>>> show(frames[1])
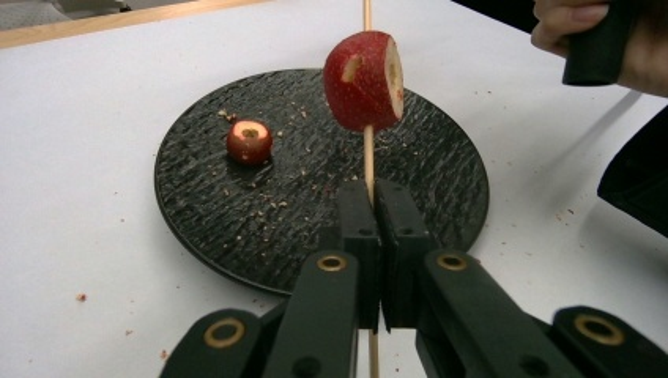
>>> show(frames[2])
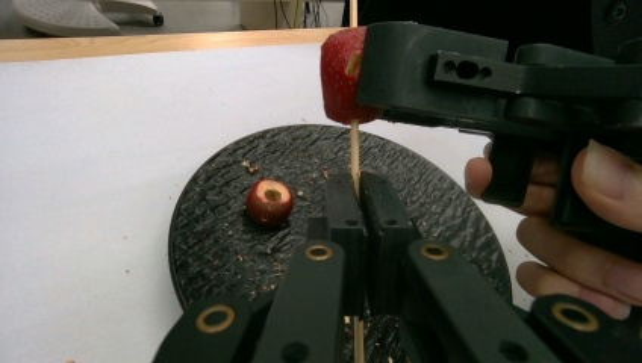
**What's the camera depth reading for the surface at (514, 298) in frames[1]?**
Looks like 18.7 centimeters.

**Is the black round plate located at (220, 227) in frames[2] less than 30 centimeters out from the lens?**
yes

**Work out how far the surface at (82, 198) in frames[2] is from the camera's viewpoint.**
I'd estimate 20.9 centimeters.

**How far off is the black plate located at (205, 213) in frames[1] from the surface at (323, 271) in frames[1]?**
~13.6 centimeters

